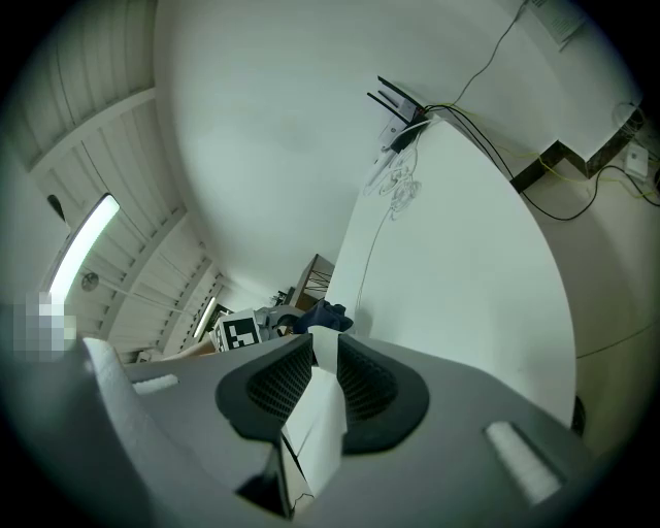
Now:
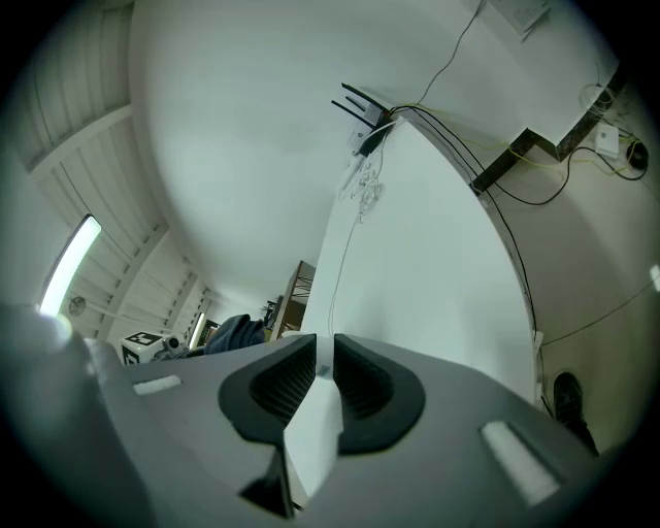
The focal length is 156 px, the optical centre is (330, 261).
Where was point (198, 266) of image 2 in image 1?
[213, 251]
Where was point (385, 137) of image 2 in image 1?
[419, 135]
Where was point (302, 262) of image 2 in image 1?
[318, 255]
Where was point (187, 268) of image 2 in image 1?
[202, 253]
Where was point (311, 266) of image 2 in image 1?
[328, 261]
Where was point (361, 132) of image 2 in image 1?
[394, 127]
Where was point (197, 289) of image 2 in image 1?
[210, 273]
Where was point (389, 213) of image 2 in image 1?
[427, 212]
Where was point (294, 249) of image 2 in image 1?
[309, 242]
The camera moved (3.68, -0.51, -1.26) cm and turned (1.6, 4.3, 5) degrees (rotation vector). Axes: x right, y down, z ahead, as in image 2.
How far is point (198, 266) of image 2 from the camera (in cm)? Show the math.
In image 1: (213, 251)
Lens distortion: too large to triangulate
Estimated depth ~ 236.3 cm
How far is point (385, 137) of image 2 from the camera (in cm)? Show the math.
In image 1: (419, 135)
Lens distortion: too large to triangulate
Estimated depth ~ 44.8 cm
